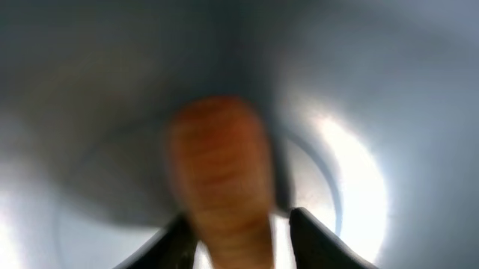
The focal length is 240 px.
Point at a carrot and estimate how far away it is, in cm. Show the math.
Pixel: (218, 142)
Edges: (177, 189), (271, 180)
Apparent size = sqrt((271 - 177)^2 + (189 - 180)^2) = 94 px
Real size: about 3.1 cm
Distance from the camera = focal length * real size / apparent size = 240 * 3.1 / 94 = 7.9 cm
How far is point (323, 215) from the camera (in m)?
0.102
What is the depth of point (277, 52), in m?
0.078
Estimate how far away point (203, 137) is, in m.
0.073
